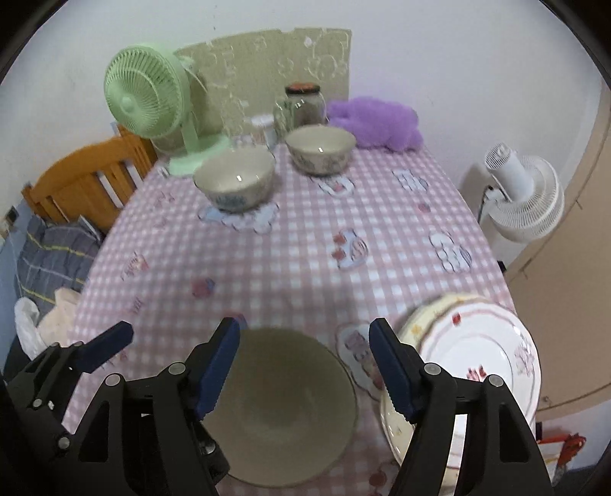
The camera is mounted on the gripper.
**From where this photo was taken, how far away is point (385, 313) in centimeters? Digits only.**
25.0

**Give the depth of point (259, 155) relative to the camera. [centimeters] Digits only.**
34.0

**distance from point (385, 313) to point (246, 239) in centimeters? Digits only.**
20.5

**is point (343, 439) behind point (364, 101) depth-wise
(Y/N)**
N

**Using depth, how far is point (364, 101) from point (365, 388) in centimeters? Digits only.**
52.7

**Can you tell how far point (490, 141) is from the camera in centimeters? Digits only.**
48.2

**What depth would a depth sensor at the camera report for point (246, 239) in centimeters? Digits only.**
32.0

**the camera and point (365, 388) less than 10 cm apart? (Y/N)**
N

